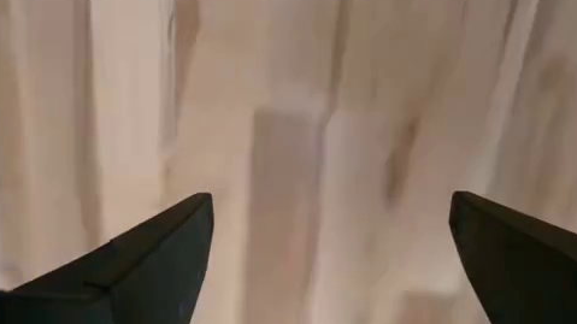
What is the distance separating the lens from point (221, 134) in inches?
8.53

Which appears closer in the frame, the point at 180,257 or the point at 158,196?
the point at 180,257

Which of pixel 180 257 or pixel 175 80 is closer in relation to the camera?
pixel 180 257

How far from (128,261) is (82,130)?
18.4 cm

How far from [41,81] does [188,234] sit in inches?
7.19

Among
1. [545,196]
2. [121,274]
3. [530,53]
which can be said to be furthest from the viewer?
[545,196]

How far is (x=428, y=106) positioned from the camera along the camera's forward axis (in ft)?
0.656

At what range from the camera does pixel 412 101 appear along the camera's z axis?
20.0cm

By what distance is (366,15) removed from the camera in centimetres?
18.7

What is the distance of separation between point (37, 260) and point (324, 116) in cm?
20.9

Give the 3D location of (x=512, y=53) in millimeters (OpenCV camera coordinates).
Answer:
(111, -54, 187)

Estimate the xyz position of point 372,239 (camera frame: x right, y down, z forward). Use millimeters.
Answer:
(50, 45, 230)

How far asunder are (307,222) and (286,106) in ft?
0.229

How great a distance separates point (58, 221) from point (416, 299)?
227mm

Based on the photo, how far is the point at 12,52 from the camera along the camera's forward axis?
8.34 inches

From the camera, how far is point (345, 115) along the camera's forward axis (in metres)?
0.206

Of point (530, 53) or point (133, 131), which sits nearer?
point (530, 53)

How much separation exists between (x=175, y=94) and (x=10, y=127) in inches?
4.03

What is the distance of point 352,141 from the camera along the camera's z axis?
21.1 centimetres

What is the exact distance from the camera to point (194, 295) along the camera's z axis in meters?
0.095

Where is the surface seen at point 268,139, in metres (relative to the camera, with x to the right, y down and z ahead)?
(-0.011, -0.013, 0.215)

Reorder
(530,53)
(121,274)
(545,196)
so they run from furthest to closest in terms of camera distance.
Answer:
(545,196) > (530,53) > (121,274)

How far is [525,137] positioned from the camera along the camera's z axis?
20.1 centimetres
